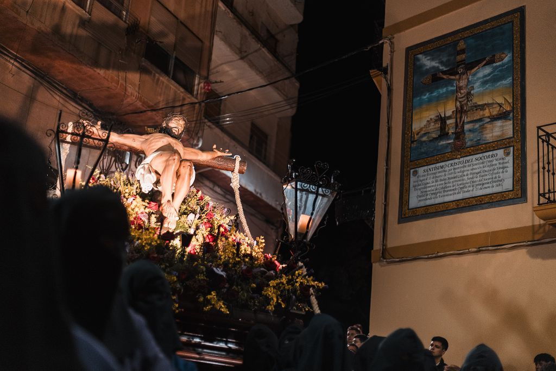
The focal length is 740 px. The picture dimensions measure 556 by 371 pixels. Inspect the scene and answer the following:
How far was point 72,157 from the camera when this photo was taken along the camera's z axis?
12328mm

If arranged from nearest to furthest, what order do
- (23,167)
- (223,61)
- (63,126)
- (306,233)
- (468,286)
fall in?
(23,167)
(306,233)
(63,126)
(468,286)
(223,61)

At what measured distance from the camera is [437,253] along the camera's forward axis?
10.7 meters

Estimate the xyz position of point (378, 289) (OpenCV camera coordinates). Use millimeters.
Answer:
(1538, 1592, 11289)

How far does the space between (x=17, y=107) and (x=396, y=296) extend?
6637 mm

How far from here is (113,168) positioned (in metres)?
13.3

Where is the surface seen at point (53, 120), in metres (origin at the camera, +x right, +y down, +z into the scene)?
(-3.75, -1.09, 12.34)

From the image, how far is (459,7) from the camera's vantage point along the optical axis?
11711mm

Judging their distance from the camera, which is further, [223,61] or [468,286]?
[223,61]

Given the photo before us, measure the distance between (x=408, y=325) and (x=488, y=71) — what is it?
3918mm

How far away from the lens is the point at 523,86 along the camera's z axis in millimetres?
10422

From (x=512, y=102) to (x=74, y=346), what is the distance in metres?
9.93

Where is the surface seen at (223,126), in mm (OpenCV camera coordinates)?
(-1312, -1424, 17953)

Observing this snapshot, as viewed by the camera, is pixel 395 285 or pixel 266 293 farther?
pixel 395 285

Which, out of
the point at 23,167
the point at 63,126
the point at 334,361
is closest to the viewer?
the point at 23,167

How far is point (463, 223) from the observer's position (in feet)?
34.4

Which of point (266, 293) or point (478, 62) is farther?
point (478, 62)

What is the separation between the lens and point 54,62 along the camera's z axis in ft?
39.4

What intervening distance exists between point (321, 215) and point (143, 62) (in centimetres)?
779

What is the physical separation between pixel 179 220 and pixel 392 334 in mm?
3737

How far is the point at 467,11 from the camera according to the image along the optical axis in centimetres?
1162

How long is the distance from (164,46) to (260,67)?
15.4 ft

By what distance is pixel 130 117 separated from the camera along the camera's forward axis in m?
13.7
